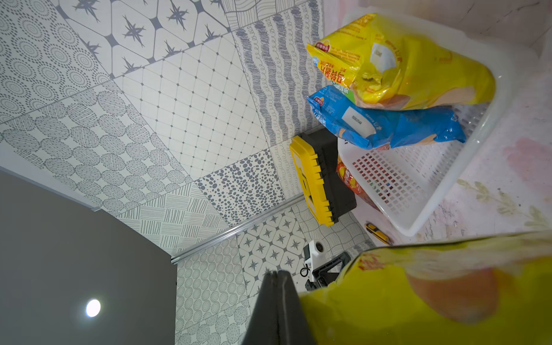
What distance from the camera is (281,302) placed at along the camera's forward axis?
0.247 feet

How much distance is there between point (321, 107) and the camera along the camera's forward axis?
0.36m

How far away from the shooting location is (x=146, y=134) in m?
0.64

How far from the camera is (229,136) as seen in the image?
2.438 feet

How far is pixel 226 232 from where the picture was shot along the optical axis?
1096mm

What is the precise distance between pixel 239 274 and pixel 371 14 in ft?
3.30

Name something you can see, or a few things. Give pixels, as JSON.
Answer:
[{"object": "bag", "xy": [439, 302]}]

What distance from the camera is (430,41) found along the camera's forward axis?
0.21 m

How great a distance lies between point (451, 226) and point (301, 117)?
56.0 centimetres

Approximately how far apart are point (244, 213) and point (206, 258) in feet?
0.98

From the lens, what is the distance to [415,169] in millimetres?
457

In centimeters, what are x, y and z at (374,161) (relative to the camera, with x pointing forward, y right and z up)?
(52.2, 25.9, 2.8)

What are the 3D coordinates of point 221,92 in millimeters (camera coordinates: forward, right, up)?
(631, -175, 240)

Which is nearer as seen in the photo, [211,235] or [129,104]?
[129,104]

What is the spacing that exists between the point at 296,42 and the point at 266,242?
83.4cm

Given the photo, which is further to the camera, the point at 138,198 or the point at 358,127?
the point at 138,198

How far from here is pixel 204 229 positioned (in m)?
1.04

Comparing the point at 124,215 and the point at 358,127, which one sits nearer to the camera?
the point at 358,127
